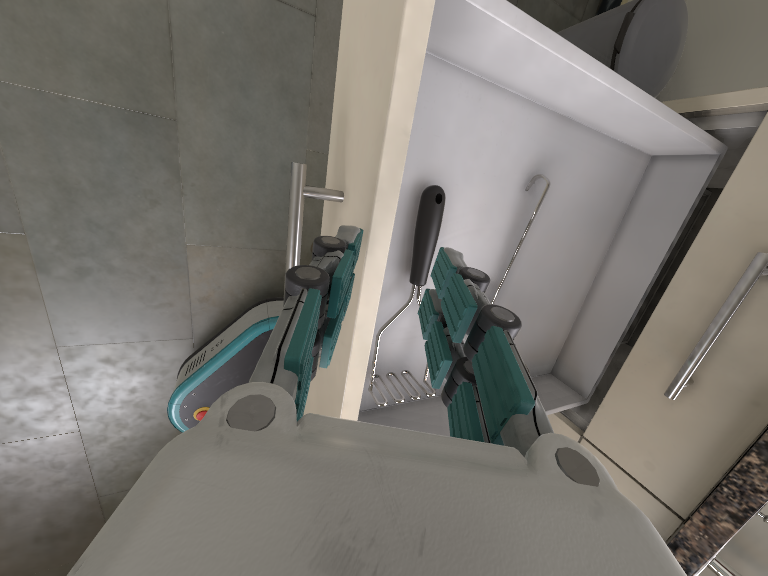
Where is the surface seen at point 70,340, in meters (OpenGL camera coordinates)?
(-0.849, -0.142, -0.742)

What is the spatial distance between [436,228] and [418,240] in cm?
2.4

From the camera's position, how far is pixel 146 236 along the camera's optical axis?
72.1cm

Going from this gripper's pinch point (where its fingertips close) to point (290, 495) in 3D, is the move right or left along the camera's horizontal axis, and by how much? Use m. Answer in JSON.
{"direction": "left", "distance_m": 0.017}

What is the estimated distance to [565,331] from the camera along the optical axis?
21.75 inches

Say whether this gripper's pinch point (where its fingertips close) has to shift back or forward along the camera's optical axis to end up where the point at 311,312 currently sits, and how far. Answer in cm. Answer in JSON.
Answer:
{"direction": "back", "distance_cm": 7.1}

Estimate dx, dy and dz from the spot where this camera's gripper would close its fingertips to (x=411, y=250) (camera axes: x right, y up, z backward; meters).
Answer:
(0.029, 0.047, -0.183)

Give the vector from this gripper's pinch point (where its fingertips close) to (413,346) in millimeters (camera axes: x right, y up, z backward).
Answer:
(38, -83, -247)

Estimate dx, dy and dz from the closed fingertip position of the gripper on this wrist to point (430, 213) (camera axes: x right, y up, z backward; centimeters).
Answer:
(4.6, 8.2, -14.7)

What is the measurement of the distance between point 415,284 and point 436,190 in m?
0.106

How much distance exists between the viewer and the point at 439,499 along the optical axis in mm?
41

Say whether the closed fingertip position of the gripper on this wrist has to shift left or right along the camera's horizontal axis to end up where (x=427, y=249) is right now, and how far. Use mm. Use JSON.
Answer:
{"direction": "right", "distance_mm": 44}

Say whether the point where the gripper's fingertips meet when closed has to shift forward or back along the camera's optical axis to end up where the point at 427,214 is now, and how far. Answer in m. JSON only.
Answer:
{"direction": "forward", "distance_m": 0.147}

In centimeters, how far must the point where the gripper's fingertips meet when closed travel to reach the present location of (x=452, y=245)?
22.8

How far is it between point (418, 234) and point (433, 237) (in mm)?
17

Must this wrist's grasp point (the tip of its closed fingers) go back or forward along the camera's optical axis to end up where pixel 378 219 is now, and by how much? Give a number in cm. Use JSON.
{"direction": "forward", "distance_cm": 3.4}

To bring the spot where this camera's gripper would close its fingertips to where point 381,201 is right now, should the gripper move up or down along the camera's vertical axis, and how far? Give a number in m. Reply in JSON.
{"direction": "up", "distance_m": 0.058}

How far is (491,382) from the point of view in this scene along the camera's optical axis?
83 mm

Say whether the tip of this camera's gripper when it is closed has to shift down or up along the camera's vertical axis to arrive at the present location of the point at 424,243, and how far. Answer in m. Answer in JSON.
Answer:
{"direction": "up", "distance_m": 0.051}

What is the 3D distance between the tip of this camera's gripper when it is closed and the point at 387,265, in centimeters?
18.0
